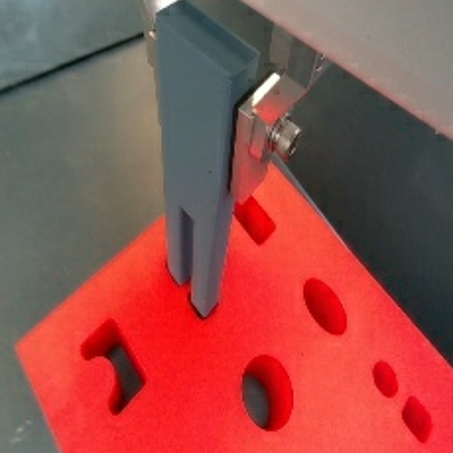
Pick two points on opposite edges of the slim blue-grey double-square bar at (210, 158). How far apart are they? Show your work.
Actual span ≈ 14.5 cm
Edges: (205, 15), (216, 303)
Span in the image = √((216 - 205)² + (303 - 15)²) = 288 px
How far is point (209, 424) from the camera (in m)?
0.191
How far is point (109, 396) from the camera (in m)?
0.191
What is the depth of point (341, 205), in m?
0.315
